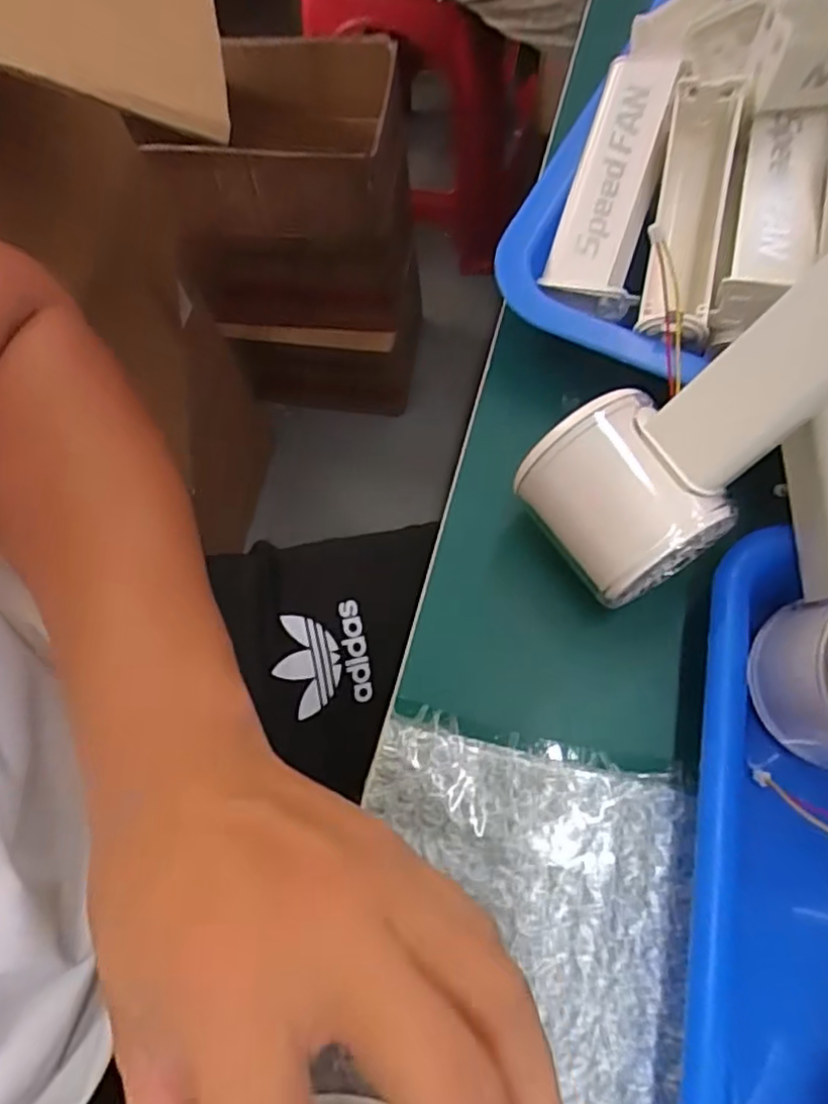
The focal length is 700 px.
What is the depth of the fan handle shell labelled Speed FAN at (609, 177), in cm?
28.7
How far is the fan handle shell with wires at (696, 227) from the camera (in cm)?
27.8
